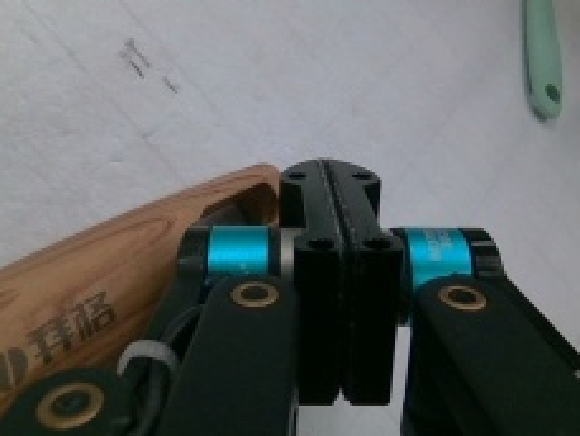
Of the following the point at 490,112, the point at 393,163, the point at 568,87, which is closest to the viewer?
the point at 393,163

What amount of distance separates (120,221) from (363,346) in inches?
1.95

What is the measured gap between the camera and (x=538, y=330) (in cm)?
6.6

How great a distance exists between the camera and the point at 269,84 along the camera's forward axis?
0.450ft

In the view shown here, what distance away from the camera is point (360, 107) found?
0.500ft

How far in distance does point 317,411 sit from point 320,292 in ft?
0.148

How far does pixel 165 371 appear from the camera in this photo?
61 millimetres

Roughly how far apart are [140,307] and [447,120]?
4.79 inches

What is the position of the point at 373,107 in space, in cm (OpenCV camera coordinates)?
(2.4, -3.1, 15.5)

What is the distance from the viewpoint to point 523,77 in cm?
20.7

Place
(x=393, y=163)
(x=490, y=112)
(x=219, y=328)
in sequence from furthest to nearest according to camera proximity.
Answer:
(x=490, y=112) → (x=393, y=163) → (x=219, y=328)

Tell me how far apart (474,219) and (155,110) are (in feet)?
0.315

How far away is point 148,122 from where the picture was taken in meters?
0.115

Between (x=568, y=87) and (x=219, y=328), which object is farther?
(x=568, y=87)

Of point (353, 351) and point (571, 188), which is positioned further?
point (571, 188)

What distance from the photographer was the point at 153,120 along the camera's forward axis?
0.116 metres

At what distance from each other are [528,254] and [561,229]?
2.3cm

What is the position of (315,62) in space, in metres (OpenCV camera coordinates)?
(0.007, -0.043, 0.149)

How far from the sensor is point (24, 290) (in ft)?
0.234

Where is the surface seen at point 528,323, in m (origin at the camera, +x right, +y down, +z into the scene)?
(0.027, 0.012, 0.065)

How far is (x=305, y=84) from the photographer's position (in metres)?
0.144

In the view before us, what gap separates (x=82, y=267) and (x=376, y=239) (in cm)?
4.2

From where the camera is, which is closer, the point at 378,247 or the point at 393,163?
the point at 378,247
